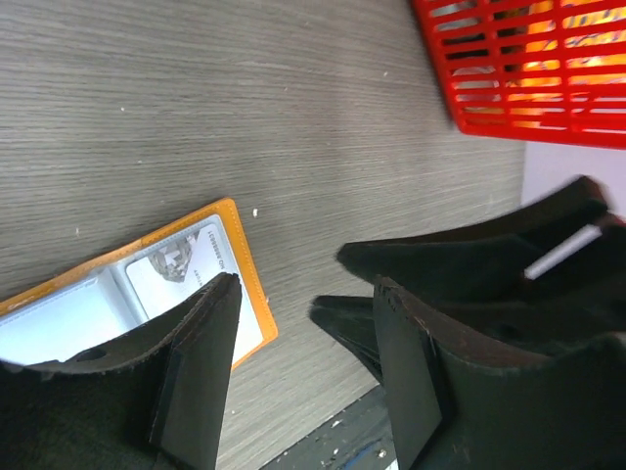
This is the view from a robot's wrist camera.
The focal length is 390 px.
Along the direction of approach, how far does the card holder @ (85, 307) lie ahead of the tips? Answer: approximately 0.7 centimetres
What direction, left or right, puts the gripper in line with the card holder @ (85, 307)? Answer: left
